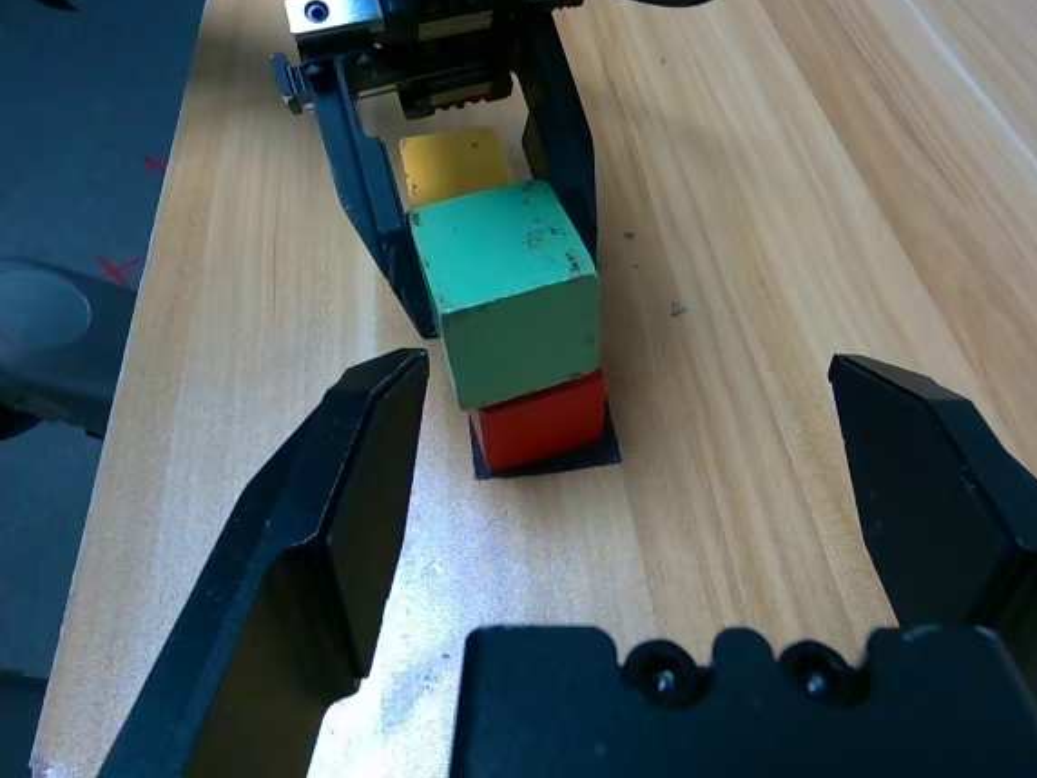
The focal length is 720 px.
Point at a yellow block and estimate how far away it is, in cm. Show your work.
Pixel: (448, 162)
Endpoints: (406, 173), (504, 154)
Apparent span = sqrt((504 - 406)^2 + (173 - 154)^2) = 100 px
Actual span ≈ 3.8 cm
Depth = focal length * actual span / apparent span = 720 * 3.8 / 100 = 27.4 cm
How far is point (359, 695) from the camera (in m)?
0.190
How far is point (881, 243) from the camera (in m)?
0.293
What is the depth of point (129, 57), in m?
1.551
